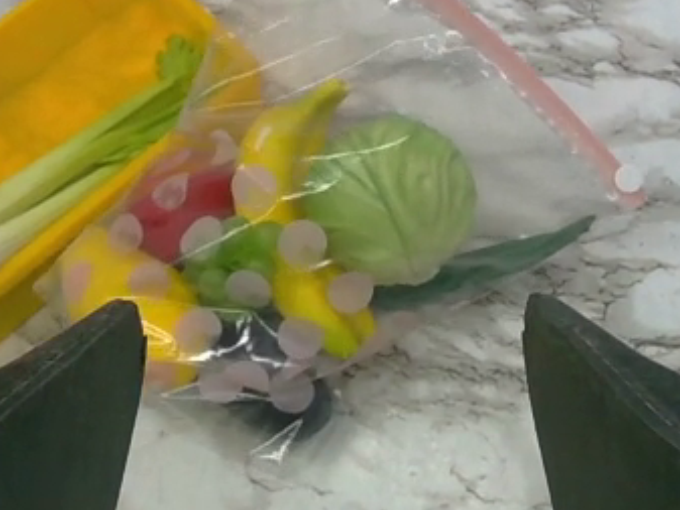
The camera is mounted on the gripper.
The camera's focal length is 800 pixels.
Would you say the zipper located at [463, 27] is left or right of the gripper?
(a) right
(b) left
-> a
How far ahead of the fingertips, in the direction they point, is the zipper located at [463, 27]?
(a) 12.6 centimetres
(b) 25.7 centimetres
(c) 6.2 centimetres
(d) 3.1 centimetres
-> b
